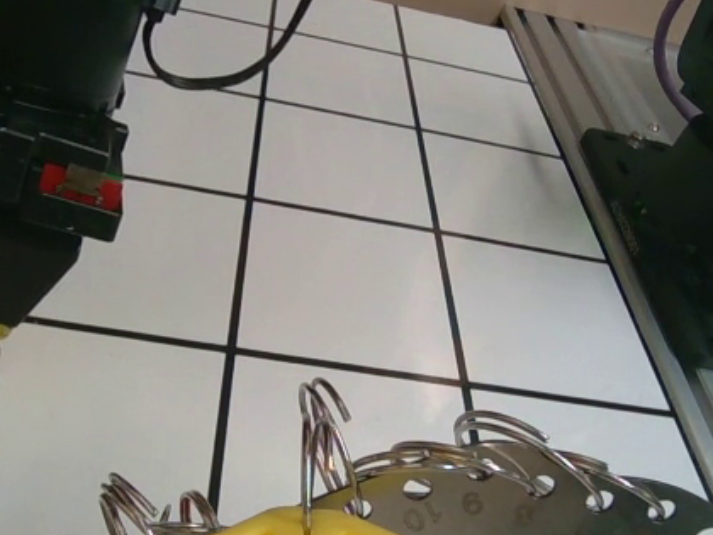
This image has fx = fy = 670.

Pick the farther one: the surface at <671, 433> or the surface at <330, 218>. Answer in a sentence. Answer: Between the surface at <671, 433> and the surface at <330, 218>, the more distant from the lens is the surface at <330, 218>.
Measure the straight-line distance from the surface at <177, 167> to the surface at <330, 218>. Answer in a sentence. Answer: Taking depth into account, the surface at <177, 167> and the surface at <330, 218> are 8.3 centimeters apart.
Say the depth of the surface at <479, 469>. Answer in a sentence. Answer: From the lens, the surface at <479, 469> is about 12.1 centimeters away.
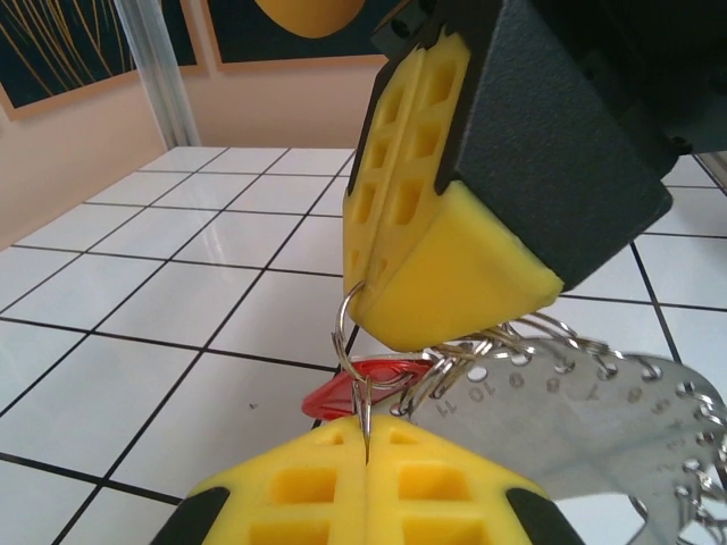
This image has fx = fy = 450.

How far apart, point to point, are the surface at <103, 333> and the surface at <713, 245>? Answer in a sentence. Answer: The estimated distance from the surface at <713, 245> to the surface at <103, 333> is 48.6 centimeters.
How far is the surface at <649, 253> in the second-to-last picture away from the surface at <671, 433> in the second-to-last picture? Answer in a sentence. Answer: As the crow flies, the surface at <649, 253> in the second-to-last picture to the surface at <671, 433> in the second-to-last picture is 11.8 centimeters.
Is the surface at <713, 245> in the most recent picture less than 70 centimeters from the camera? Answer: yes
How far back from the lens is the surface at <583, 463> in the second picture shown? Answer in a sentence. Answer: The surface at <583, 463> in the second picture shown lies at roughly 11.6 centimeters from the camera.
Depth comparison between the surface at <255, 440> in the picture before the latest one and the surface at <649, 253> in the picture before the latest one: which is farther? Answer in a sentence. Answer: Of the surface at <255, 440> in the picture before the latest one and the surface at <649, 253> in the picture before the latest one, the camera is farther from the surface at <649, 253> in the picture before the latest one.
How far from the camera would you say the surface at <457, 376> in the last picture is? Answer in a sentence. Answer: The distance between the lens and the surface at <457, 376> in the last picture is 10.6 centimeters.
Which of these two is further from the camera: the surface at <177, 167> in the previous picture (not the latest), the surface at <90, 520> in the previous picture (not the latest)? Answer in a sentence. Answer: Comparing the surface at <90, 520> in the previous picture (not the latest) and the surface at <177, 167> in the previous picture (not the latest), the more distant object is the surface at <177, 167> in the previous picture (not the latest).
